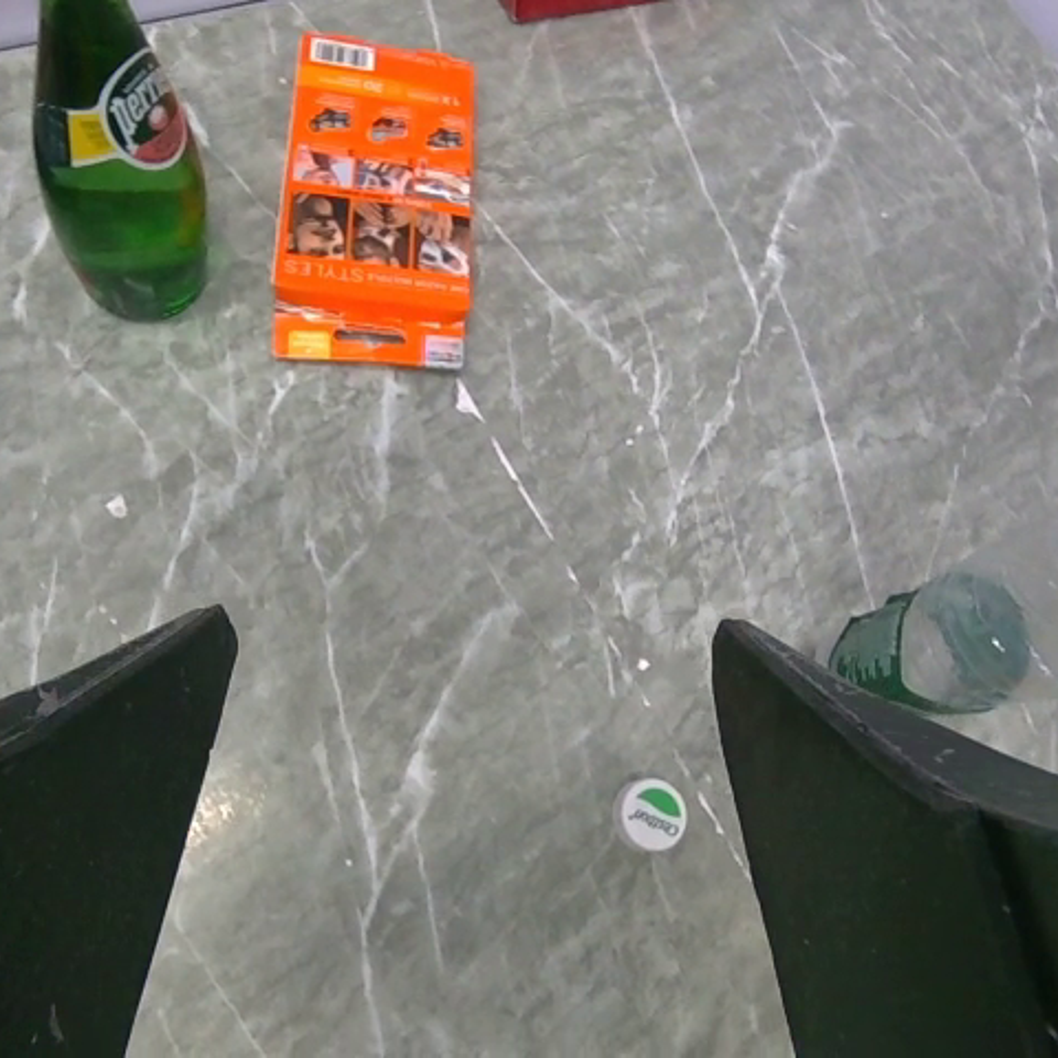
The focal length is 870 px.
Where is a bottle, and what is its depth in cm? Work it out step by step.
Location: (115, 148)
Edges: (38, 175), (192, 136)
Apparent span = √((192 − 38)² + (175 − 136)²) = 159 px
Physical span ≈ 6.3 cm
Depth = focal length × physical span ÷ apparent span = 870 × 6.3 ÷ 159 = 34.5 cm
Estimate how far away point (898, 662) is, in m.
0.376
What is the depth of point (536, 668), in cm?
41.1
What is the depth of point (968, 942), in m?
0.068
